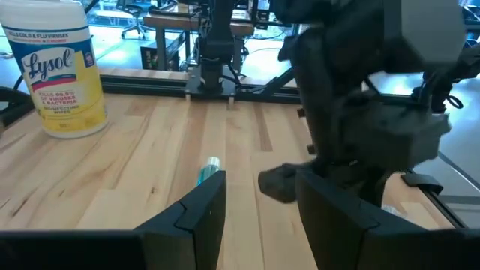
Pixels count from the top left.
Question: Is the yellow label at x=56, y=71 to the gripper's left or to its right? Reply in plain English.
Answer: Pretty sure it's left.

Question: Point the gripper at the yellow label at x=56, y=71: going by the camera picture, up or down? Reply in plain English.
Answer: Shift up.

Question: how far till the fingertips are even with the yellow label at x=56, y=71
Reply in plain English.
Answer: The yellow label at x=56, y=71: 0.277 m.

